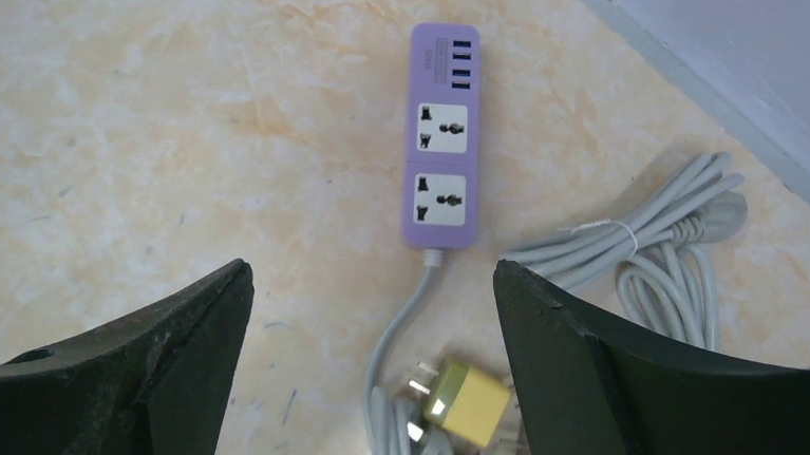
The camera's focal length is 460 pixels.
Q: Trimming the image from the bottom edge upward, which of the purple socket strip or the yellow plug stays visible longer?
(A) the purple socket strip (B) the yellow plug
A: (A) the purple socket strip
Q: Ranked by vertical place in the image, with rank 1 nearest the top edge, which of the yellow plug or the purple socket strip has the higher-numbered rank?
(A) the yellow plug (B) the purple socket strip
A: (A) the yellow plug
